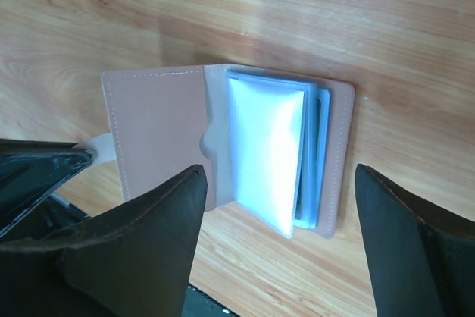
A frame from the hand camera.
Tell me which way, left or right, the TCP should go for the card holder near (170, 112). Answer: left
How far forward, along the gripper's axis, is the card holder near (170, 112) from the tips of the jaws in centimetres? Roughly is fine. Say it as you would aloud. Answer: six centimetres
